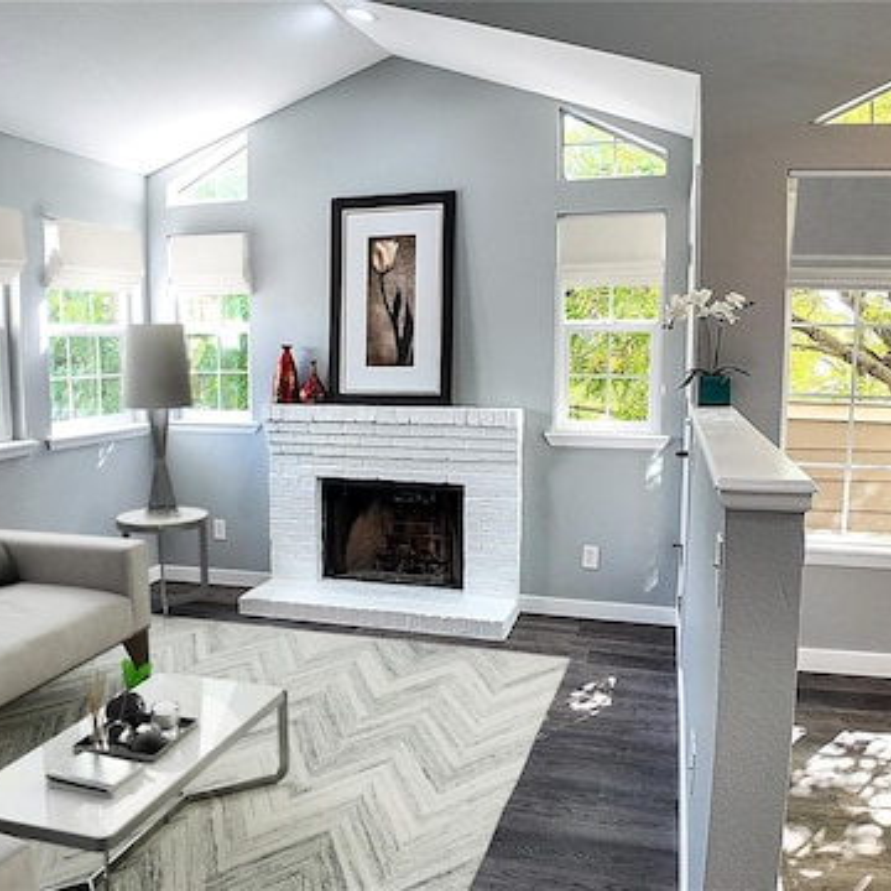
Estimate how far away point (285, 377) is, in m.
5.271
